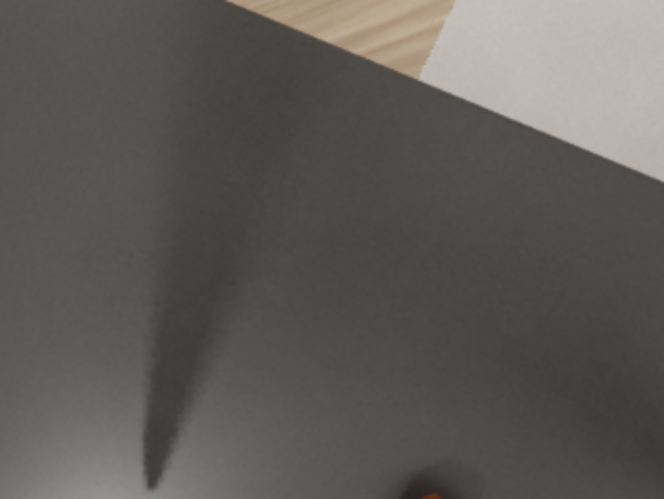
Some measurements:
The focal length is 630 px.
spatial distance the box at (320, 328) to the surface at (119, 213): 38 mm
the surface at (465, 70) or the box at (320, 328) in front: The box at (320, 328)
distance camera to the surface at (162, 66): 92 mm
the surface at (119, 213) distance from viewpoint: 97 mm
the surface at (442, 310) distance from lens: 108 mm
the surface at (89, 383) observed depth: 103 mm
